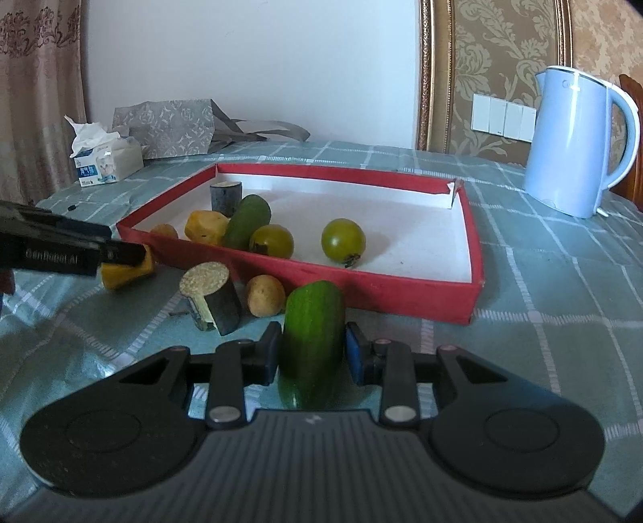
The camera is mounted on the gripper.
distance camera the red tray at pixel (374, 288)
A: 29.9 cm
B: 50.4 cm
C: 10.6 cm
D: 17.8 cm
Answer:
D: 17.8 cm
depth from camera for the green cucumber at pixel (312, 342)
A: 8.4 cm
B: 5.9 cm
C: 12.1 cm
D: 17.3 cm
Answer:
C: 12.1 cm
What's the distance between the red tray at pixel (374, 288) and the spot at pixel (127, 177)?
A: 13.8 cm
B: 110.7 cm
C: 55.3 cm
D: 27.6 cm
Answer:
C: 55.3 cm
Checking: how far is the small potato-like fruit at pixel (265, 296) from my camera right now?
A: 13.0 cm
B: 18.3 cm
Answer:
B: 18.3 cm
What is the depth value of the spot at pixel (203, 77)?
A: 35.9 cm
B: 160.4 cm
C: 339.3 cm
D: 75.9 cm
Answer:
D: 75.9 cm
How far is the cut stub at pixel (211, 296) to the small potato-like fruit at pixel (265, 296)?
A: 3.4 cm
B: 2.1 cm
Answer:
A: 3.4 cm
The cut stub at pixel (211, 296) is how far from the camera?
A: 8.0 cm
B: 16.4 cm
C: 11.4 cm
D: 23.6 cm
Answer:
B: 16.4 cm
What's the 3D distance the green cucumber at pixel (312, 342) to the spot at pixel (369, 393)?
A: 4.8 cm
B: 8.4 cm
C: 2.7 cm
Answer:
A: 4.8 cm
